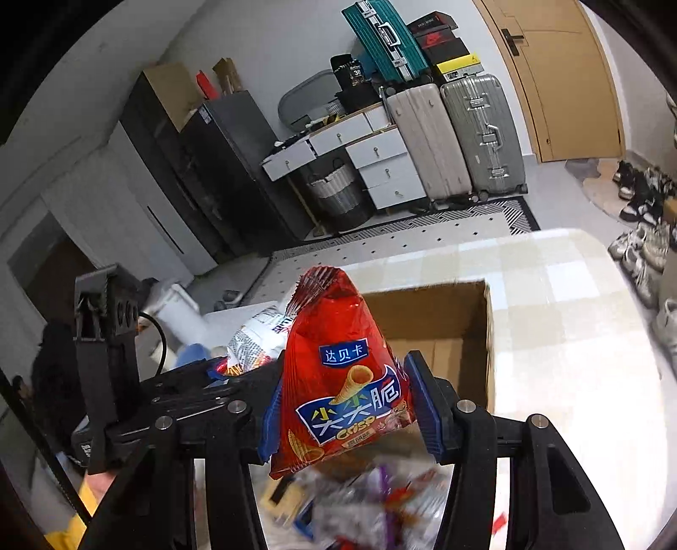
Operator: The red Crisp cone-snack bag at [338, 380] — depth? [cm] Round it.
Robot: Maybe 9 centimeters.
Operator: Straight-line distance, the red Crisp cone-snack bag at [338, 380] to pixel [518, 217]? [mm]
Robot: About 1436 millimeters.
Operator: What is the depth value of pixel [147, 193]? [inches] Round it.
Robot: I'd say 92 inches.
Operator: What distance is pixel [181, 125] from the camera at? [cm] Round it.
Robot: About 161 centimeters.
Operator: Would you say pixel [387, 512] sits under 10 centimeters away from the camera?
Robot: no
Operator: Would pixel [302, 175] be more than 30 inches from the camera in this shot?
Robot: yes
